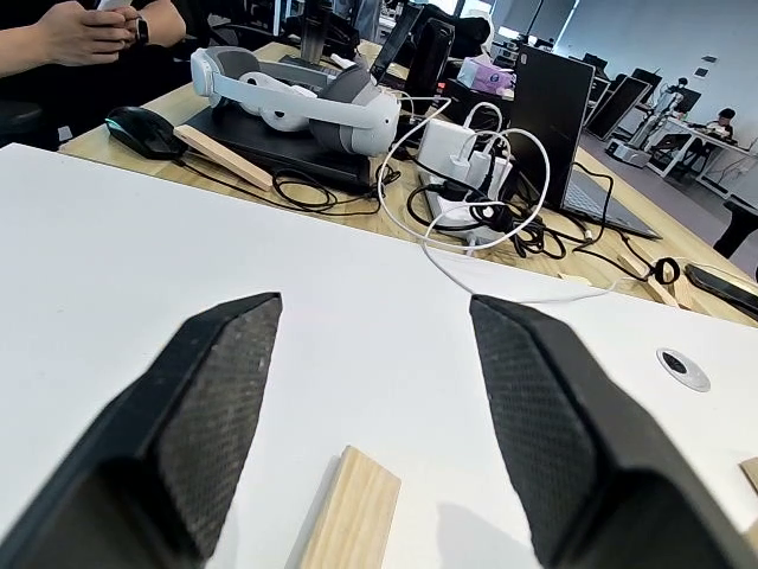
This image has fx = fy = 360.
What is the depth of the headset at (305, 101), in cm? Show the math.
Physical size: about 26.6 cm
Opposite edges: (194, 84), (398, 116)
Size in the image = sqrt((398 - 194)^2 + (116 - 84)^2) = 206 px
Distance = focal length * physical size / size in the image = 360 * 26.6 / 206 = 46.5 cm
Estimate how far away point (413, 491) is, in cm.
20.7
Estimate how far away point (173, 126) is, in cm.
45.3
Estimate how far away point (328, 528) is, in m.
0.175
